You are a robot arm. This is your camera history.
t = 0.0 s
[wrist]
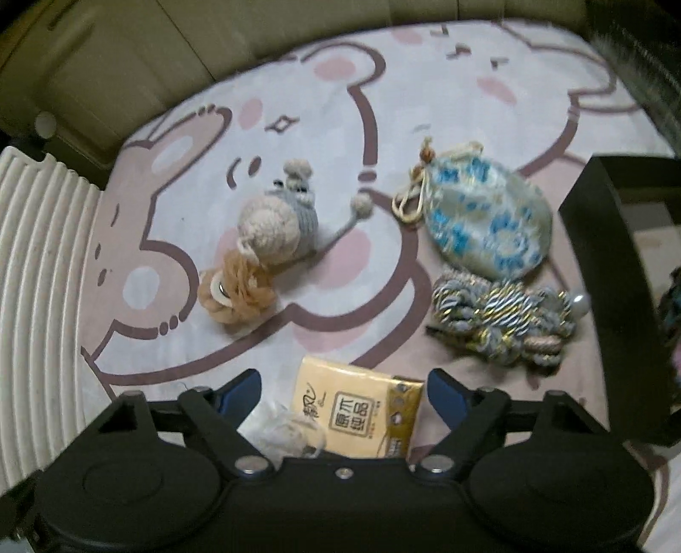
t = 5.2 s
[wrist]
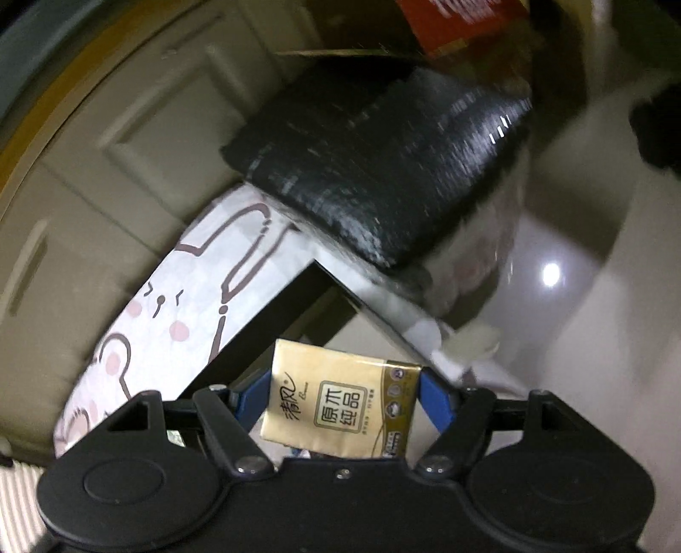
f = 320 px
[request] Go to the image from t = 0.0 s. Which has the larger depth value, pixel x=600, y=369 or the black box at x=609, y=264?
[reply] Pixel x=600, y=369 is further away.
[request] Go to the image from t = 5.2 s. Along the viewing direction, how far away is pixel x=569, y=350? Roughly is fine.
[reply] 27cm, roughly.
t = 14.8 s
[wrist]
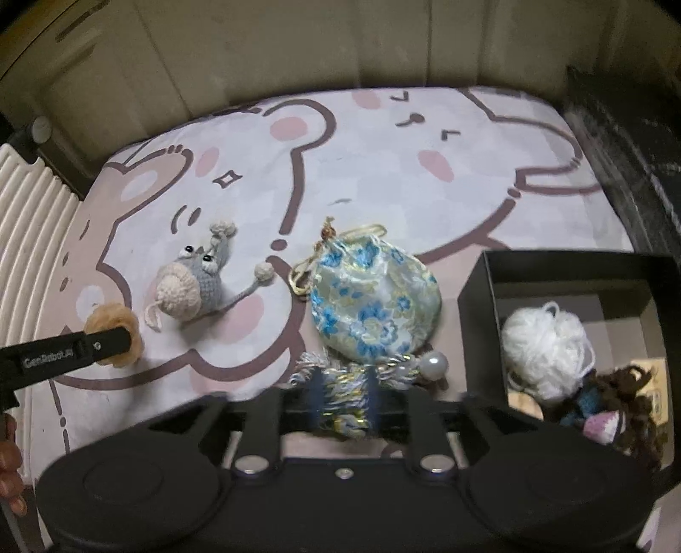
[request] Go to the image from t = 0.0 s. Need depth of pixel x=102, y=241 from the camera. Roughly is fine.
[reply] That's 29cm.
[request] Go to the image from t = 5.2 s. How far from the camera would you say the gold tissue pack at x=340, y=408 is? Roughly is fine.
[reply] 12cm or so.
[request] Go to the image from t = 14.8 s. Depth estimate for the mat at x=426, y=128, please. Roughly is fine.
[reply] 30cm or so.
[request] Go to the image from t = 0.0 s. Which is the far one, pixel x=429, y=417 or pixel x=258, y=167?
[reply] Looks like pixel x=258, y=167.
